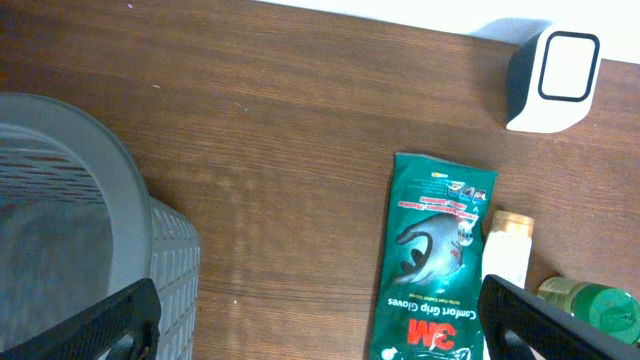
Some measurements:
How far is pixel (519, 322) from me, looking through this camera?
=> 7.7 centimetres
Tell me the distance from the viewpoint to pixel (153, 163).
=> 43.1 centimetres
Let me know whether pixel (346, 284) is farther from the camera than 33 centimetres. Write 1 for yes and 0 for no.
=> 1
Does pixel (453, 141) or pixel (36, 105) sit farther from the camera?
=> Pixel (453, 141)
distance from camera to pixel (541, 185)?
=> 47.2 centimetres
How far away does pixel (392, 49) sit from the point where this was shot?
=> 48.6 centimetres
What's the spatial distance between pixel (541, 185) and pixel (36, 105)?
=> 56.1 centimetres
